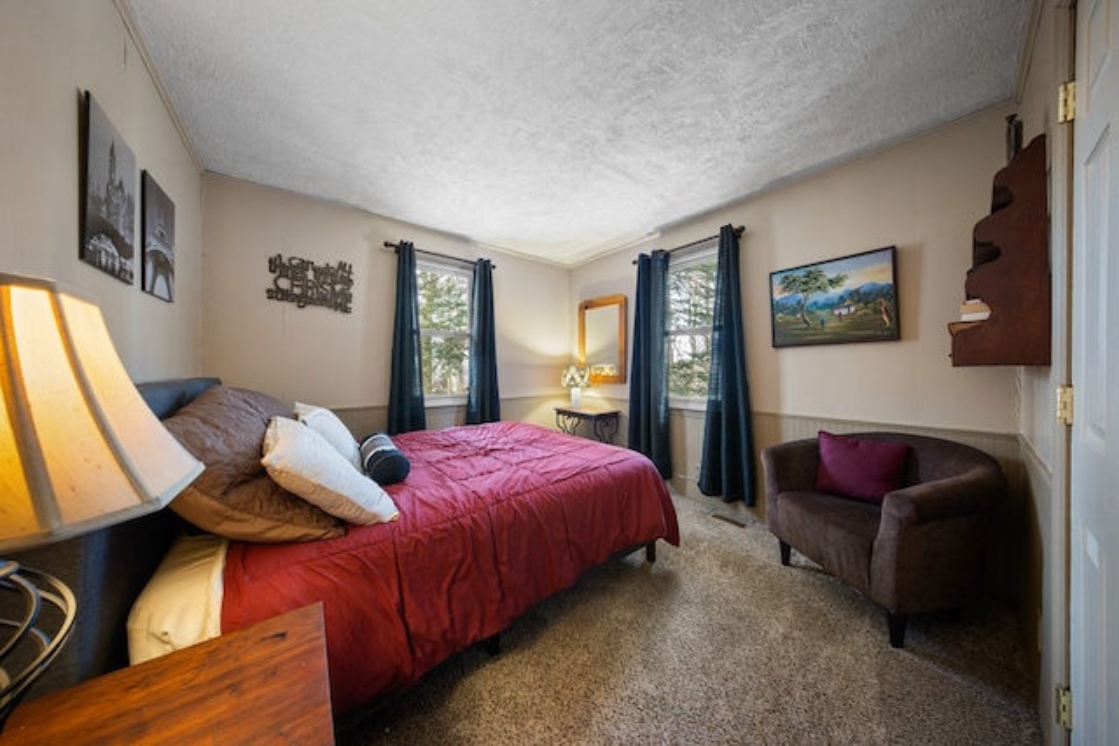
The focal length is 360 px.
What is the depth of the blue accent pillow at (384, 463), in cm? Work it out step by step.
Endpoints: (382, 433), (382, 486)
Physical size ≈ 25.5 cm
Apparent size = 486 - 433 = 53 px
Depth = focal length × physical size / apparent size = 360 × 25.5 / 53 = 173.2 cm
